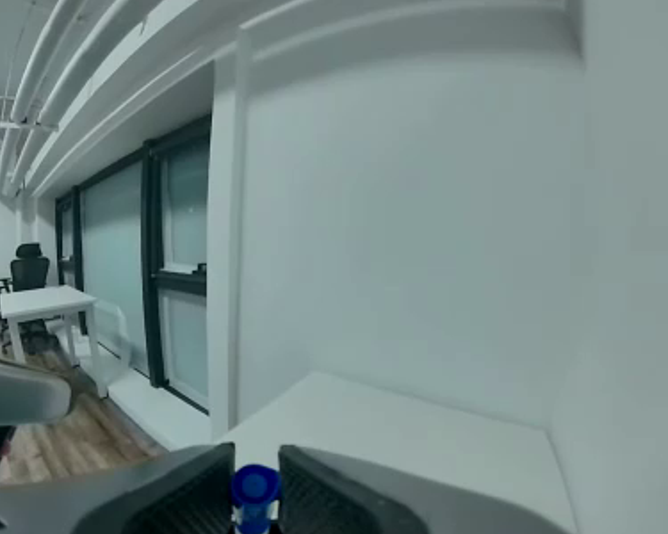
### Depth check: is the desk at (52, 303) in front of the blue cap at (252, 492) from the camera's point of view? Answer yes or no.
No

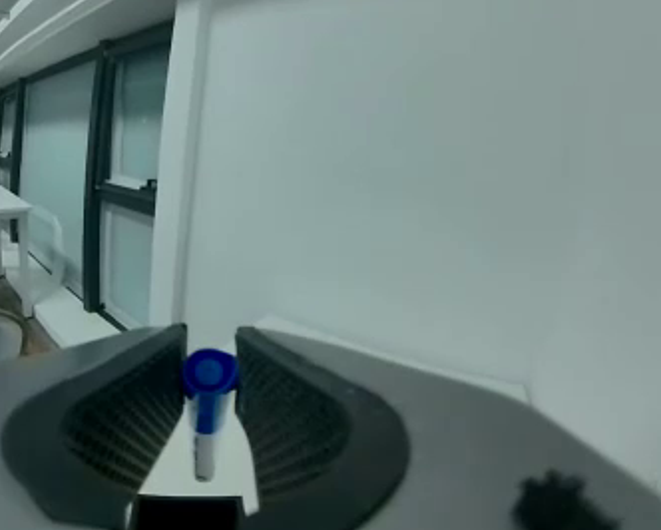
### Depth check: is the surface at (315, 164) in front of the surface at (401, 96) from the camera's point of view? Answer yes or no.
No

